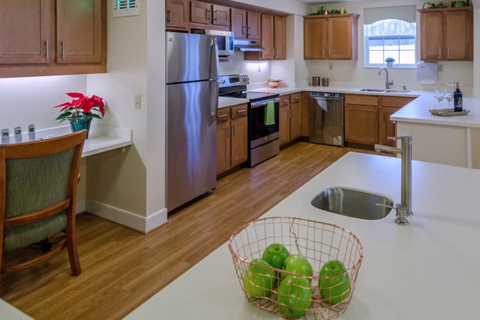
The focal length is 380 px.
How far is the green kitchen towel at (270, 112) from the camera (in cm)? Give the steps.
Edge pixels: (270, 100), (270, 125)
Actual size ≈ 34.3 cm
Size in pixels = 125 - 100 = 25 px
Depth = focal length * actual size / size in pixels = 380 * 34.3 / 25 = 521.4 cm
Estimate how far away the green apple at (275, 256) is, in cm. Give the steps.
Edge pixels: (265, 248), (285, 260)
Actual size ≈ 5.6 cm
Size in pixels = sqrt((285 - 265)^2 + (260 - 248)^2) = 23 px
Depth = focal length * actual size / size in pixels = 380 * 5.6 / 23 = 92.5 cm
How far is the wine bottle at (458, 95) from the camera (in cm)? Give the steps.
Edge pixels: (457, 81), (457, 111)
Actual size ≈ 27.7 cm
Size in pixels = 111 - 81 = 30 px
Depth = focal length * actual size / size in pixels = 380 * 27.7 / 30 = 350.9 cm
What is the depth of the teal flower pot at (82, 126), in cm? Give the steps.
Edge pixels: (69, 120), (92, 120)
Actual size ≈ 18.0 cm
Size in pixels = 92 - 69 = 23 px
Depth = focal length * actual size / size in pixels = 380 * 18.0 / 23 = 297.4 cm
